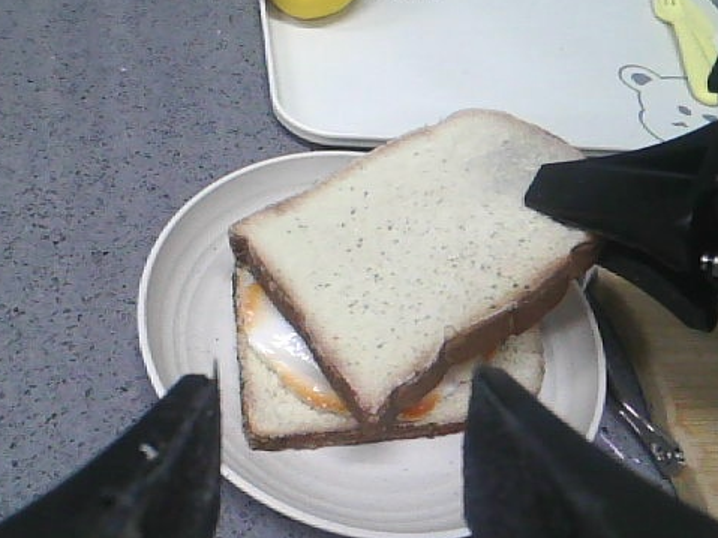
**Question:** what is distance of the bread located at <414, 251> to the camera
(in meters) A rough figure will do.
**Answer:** around 0.29 meters

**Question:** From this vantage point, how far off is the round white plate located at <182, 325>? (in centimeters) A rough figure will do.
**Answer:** around 31 centimeters

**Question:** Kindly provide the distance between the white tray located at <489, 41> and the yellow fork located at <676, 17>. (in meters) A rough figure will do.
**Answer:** around 0.18 meters

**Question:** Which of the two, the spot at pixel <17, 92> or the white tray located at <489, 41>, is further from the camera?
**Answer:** the white tray located at <489, 41>

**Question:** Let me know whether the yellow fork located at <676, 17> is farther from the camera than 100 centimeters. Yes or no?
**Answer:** no

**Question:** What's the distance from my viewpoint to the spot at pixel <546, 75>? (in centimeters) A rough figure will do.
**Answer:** around 51 centimeters

